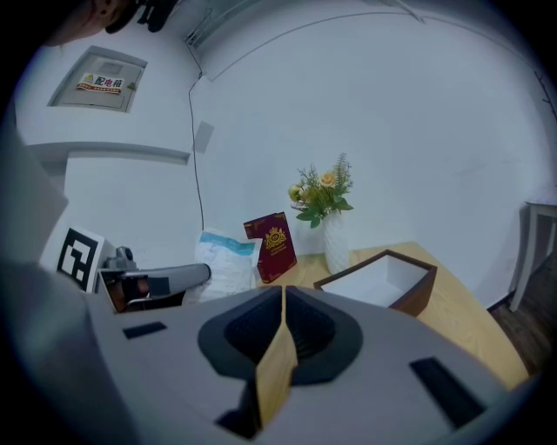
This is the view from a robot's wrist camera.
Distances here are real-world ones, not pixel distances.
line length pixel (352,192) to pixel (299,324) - 502 millimetres
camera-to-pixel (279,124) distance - 530 millimetres
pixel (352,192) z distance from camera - 466 millimetres
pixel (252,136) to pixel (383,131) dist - 592 millimetres
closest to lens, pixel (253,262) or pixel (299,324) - Pixel (299,324)
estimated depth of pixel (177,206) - 636 millimetres
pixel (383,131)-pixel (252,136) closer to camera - Pixel (383,131)
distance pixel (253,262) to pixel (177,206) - 716 millimetres
